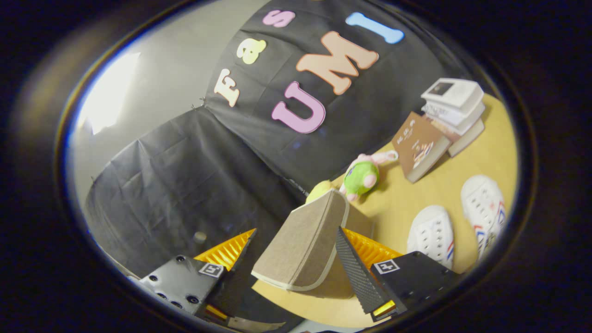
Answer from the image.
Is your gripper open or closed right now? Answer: It's open.
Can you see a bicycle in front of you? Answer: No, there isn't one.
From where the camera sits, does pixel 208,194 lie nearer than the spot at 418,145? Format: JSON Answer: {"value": false}
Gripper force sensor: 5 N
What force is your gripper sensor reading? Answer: 5 N
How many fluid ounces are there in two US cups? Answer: There are 16 US fluid ounces in two US cups.
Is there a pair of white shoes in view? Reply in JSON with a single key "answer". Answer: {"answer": "yes"}
